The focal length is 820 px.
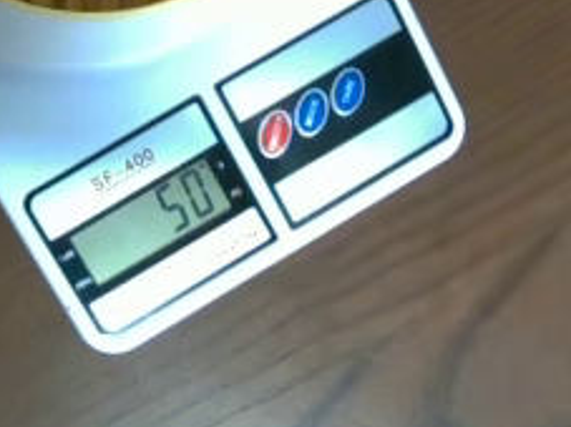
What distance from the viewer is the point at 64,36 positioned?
0.684 ft

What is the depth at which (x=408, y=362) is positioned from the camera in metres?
0.304

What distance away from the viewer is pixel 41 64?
0.766ft

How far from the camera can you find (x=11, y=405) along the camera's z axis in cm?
26.9

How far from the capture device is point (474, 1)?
31.8 cm

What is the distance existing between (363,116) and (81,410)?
0.140 meters

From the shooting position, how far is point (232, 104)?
0.896 feet

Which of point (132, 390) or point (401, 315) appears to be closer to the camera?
point (132, 390)

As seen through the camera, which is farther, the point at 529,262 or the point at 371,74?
the point at 529,262

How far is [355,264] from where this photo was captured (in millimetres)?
301

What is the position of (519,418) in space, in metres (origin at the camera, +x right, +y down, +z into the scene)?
(0.084, 0.076, 0.312)

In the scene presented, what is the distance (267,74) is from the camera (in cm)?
27.6

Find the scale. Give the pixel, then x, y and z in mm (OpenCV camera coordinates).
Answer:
(177, 227), at (-37, 5, 269)

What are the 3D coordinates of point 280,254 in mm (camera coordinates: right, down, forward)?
(-3, 14, 280)

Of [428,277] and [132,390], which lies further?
[428,277]

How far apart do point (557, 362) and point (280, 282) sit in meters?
0.108

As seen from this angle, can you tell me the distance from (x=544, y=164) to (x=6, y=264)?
0.199m

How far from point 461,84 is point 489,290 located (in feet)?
0.249
